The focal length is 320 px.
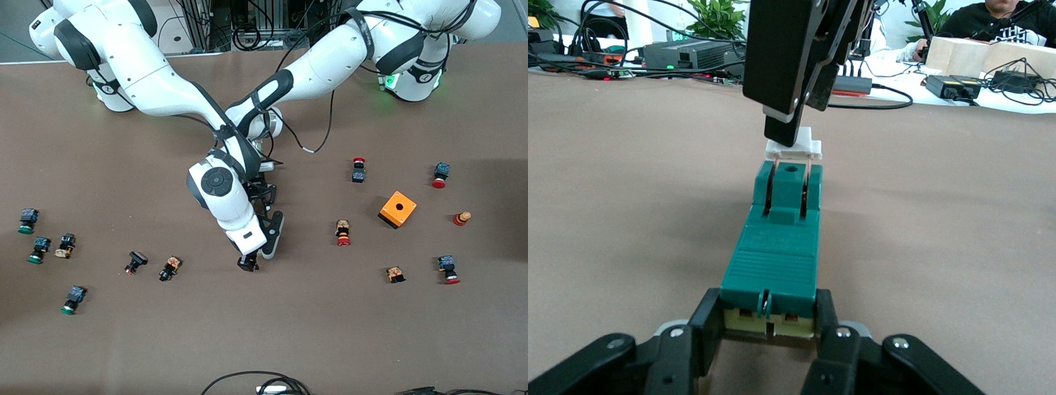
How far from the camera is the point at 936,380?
0.09 meters

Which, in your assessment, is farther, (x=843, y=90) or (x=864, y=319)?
(x=843, y=90)

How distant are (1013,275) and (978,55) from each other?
893mm

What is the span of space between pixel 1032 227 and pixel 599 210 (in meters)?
0.33

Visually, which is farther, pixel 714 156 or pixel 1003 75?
pixel 1003 75

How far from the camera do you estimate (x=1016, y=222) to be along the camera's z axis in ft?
0.83

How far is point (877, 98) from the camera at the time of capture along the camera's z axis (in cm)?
58.4

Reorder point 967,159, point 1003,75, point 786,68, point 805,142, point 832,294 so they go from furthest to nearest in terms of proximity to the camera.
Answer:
point 1003,75, point 967,159, point 805,142, point 832,294, point 786,68

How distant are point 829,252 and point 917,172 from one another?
168 millimetres

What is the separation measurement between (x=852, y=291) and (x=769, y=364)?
63 mm

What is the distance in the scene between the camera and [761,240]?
16.9 centimetres

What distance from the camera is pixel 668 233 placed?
21.9 cm

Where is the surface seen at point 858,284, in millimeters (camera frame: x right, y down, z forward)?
(37, 49, 186)

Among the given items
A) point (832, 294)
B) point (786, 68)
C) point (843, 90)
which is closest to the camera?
point (786, 68)

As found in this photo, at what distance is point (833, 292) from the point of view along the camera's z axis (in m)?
0.18

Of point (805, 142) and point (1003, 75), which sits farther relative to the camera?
point (1003, 75)

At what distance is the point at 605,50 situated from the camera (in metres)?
0.80

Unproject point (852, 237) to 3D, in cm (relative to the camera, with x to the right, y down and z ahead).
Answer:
(4.1, 2.6, 22.5)

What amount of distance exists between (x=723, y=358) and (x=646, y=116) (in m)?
0.38

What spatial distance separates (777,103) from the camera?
16.9 cm

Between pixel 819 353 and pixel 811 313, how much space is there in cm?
4.0

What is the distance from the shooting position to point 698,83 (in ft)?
2.04

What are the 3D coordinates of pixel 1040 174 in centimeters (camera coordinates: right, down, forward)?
(26.4, -2.9, 33.9)
